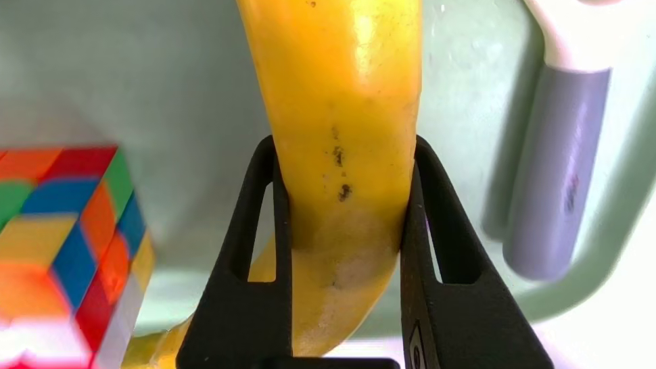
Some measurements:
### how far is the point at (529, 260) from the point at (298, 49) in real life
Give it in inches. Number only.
5.0

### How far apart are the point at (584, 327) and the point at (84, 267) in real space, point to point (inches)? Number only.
9.0

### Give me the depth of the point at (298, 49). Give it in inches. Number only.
3.0

